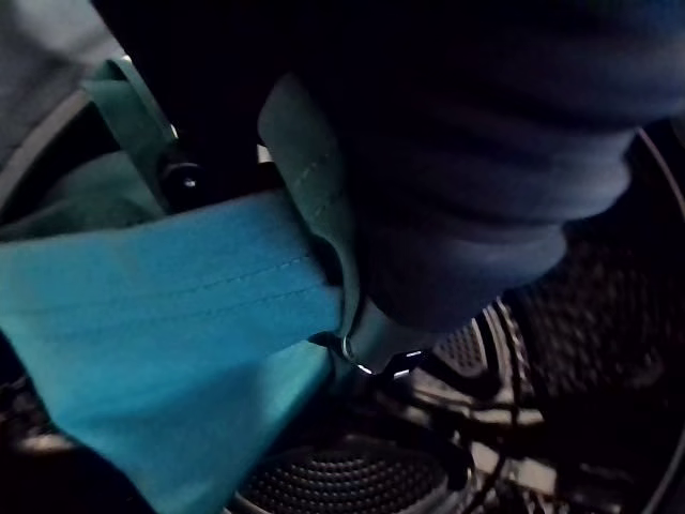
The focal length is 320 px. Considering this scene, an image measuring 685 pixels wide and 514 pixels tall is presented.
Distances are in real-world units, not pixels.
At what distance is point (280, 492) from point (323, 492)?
0.237ft

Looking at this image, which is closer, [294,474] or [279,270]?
[279,270]

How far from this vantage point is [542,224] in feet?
0.29

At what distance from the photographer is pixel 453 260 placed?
3.85 inches

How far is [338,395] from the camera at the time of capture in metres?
0.10

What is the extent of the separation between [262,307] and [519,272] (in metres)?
0.08

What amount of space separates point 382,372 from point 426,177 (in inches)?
2.34

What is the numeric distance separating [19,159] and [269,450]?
17.7 cm

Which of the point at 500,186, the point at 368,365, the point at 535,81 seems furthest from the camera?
the point at 368,365

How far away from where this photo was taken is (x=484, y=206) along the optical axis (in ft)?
0.28

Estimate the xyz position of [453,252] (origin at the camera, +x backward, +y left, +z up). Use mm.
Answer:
(-97, -31, 5)

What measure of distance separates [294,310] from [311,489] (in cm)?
54.3

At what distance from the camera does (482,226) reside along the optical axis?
0.297 feet

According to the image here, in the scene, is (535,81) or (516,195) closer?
(535,81)

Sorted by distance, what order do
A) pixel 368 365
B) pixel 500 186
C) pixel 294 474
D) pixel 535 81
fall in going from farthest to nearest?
pixel 294 474, pixel 368 365, pixel 500 186, pixel 535 81

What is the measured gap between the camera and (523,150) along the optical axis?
0.07m

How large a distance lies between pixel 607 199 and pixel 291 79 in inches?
3.59

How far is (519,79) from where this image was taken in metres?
0.06

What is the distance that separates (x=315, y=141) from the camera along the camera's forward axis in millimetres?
97

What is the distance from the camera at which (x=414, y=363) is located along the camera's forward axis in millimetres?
102

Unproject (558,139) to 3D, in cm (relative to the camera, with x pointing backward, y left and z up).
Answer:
(-6.3, -4.1, 2.5)

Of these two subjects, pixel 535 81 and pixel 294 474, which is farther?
pixel 294 474

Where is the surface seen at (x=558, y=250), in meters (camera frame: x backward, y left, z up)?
(-0.099, -0.064, 0.005)
